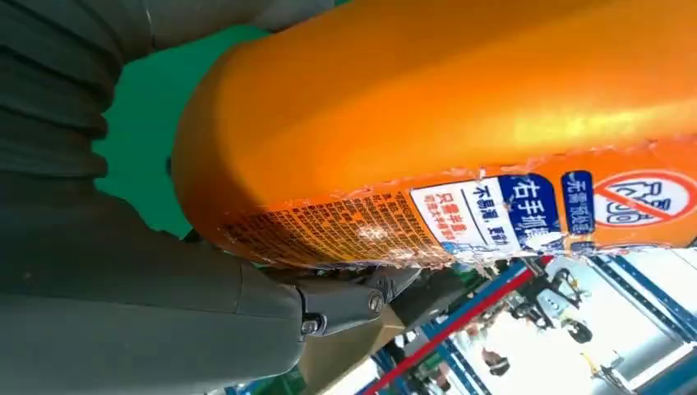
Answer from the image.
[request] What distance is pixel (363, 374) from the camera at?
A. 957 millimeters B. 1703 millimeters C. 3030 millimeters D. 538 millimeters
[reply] D. 538 millimeters
